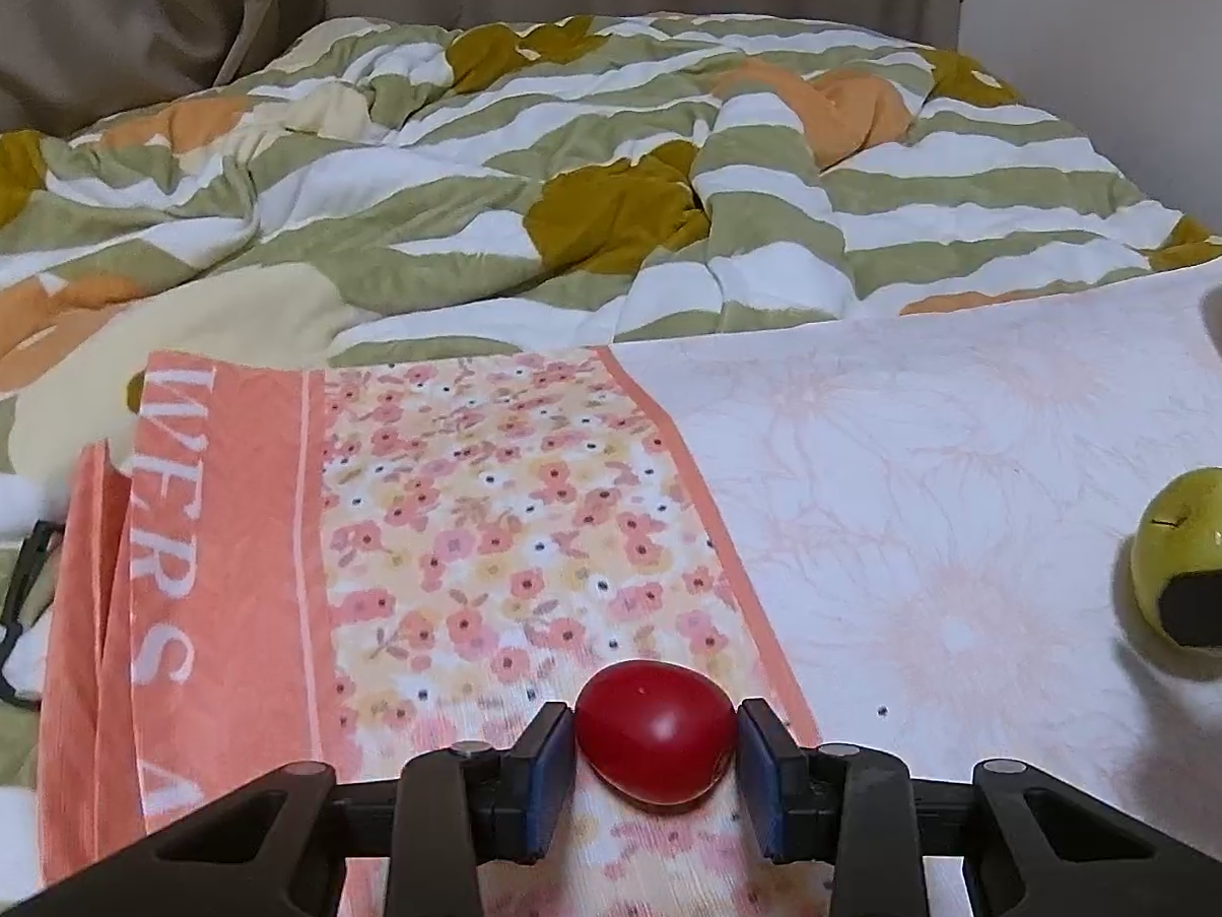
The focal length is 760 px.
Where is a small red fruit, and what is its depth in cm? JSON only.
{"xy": [654, 722], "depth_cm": 14.5}
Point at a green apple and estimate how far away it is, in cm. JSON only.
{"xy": [1212, 516], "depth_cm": 16.3}
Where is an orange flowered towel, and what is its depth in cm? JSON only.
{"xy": [360, 571], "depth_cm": 19.4}
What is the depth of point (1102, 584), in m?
0.202
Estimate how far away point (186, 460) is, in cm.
20.7
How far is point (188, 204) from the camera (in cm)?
57.3
